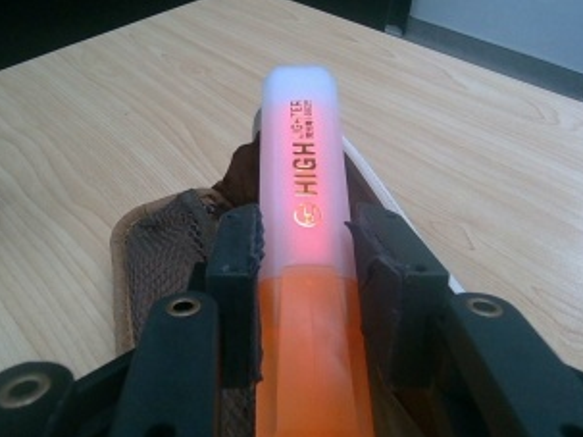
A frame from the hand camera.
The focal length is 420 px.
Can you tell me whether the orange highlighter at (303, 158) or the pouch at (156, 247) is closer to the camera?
orange highlighter
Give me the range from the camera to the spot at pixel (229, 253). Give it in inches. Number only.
3.2
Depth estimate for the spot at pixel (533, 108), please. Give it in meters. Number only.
0.369
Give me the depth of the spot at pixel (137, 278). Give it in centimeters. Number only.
19.7
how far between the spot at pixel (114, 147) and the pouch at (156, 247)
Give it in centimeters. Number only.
17.5
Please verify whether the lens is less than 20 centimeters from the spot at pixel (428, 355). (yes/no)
yes
